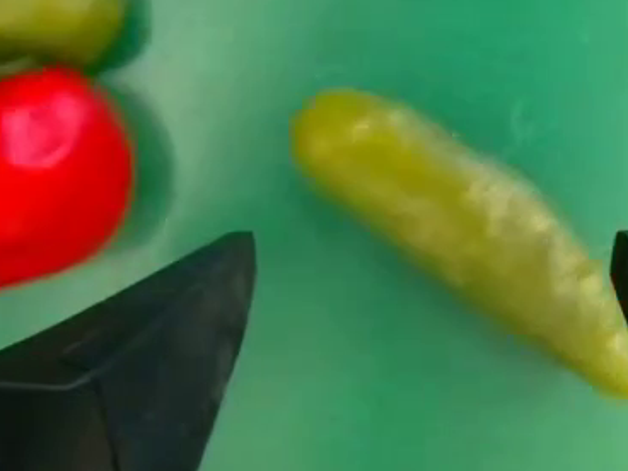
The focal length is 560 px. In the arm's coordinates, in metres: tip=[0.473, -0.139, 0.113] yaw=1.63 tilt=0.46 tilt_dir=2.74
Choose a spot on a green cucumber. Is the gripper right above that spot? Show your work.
Green cucumber: pixel (468, 232)
Where the gripper would land: (377, 239)
Gap right in the image ≈ 0.027 m
Gap up in the image ≈ 0.002 m
Image right, in the arm's axes = (cos(yaw), sin(yaw)) = (cos(1.63), sin(1.63)) = (-0.059, 0.998)
Image up, in the arm's axes = (-sin(yaw), cos(yaw)) = (-0.998, -0.059)
Move = gap right * image right + gap up * image up = 0.027 * (-0.059, 0.998) + 0.002 * (-0.998, -0.059) = (-0.004, 0.027) m
New position = tip + move = (0.473, -0.139) + (-0.004, 0.027) = (0.469, -0.112) m
Length of the move = sqrt((-0.004)^2 + 0.027^2) = 0.027 m
Lined up (within 0.02 m)? 0.027 >= 0.02, so no
